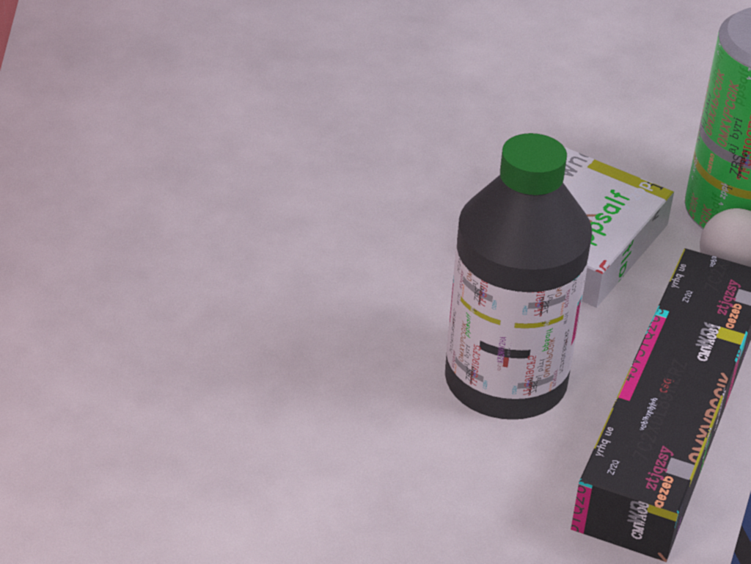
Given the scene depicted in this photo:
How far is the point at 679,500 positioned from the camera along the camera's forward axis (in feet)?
2.51

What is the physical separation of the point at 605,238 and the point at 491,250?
0.15 m

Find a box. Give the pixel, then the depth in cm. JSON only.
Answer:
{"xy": [667, 409], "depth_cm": 80.7}

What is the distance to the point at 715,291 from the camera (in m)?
0.87

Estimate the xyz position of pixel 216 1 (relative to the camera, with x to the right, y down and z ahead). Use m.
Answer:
(-0.106, -0.187, 1.129)

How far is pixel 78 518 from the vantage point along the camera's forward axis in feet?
2.58

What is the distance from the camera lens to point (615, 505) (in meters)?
0.77

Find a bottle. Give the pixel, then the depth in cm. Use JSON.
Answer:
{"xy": [518, 285], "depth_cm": 78.9}

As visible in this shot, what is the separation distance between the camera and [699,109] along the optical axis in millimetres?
1058

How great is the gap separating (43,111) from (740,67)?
41.7cm

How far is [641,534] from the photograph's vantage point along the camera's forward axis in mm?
776

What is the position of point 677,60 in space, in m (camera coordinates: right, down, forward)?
(0.196, -0.143, 1.098)

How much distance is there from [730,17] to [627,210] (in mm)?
118

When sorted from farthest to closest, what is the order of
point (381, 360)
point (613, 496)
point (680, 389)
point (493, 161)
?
point (493, 161)
point (381, 360)
point (680, 389)
point (613, 496)

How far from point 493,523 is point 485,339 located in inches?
3.48

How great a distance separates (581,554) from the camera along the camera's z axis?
0.78 meters

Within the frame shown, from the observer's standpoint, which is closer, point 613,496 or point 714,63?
point 613,496

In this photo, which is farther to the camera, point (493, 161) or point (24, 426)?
point (493, 161)

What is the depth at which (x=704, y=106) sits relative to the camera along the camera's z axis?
3.063 feet
